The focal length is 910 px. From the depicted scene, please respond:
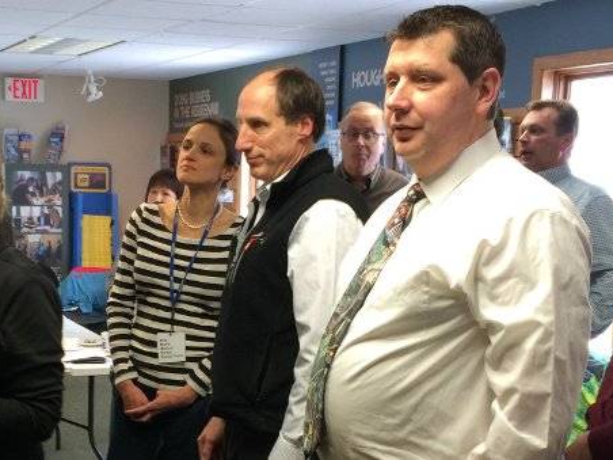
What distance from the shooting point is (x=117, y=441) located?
2352 millimetres

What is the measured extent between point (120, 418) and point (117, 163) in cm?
751

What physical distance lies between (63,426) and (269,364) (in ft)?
10.2

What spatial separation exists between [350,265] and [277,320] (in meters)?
0.29

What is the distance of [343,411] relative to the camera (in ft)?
4.75

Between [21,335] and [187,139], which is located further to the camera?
[187,139]

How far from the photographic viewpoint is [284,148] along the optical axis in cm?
197

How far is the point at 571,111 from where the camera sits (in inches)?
124

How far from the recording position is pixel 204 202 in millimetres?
2302

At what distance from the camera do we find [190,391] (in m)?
2.21

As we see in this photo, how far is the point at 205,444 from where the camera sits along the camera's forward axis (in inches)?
80.1

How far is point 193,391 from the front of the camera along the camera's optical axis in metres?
2.21

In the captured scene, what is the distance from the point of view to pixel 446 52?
4.59 ft

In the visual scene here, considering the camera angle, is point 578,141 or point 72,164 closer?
point 578,141

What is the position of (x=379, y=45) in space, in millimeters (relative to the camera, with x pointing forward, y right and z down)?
(6483, 499, -1295)

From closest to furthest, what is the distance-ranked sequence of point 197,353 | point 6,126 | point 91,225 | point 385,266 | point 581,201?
point 385,266 < point 197,353 < point 581,201 < point 91,225 < point 6,126

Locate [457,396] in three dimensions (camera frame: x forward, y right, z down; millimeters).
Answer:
(1352, 216, 242)

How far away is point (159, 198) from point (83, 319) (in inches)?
38.6

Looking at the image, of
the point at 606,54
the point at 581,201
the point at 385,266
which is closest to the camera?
the point at 385,266

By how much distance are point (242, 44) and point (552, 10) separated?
97.3 inches

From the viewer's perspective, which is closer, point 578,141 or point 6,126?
point 578,141

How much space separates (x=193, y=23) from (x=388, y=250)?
4.62 m

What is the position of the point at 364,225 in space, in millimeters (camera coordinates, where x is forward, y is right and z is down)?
(1816, 111, -8)
